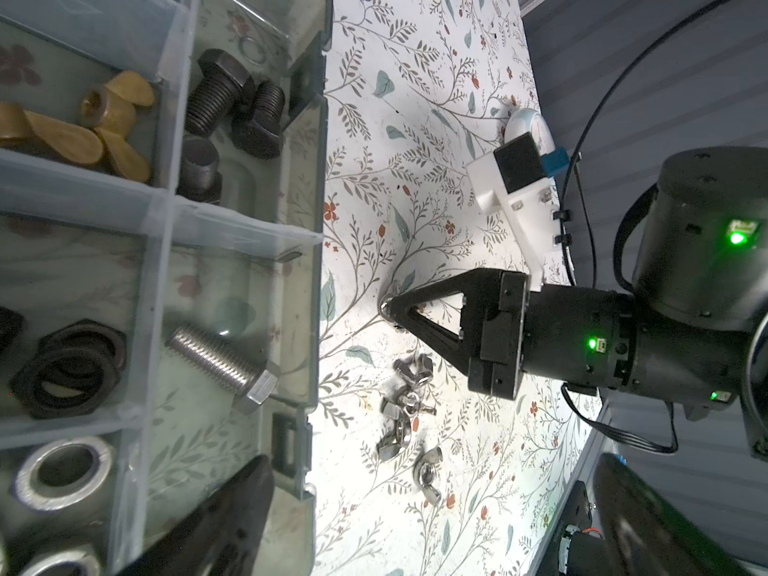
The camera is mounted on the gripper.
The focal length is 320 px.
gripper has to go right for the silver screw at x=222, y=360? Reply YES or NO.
NO
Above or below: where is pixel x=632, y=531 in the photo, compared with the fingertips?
below
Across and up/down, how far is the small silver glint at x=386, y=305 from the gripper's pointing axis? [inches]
left by 1.3 / down by 1.4
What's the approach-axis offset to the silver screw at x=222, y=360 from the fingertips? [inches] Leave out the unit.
2.6
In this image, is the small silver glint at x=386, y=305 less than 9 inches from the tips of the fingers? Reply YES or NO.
YES
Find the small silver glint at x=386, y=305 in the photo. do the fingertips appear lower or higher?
lower
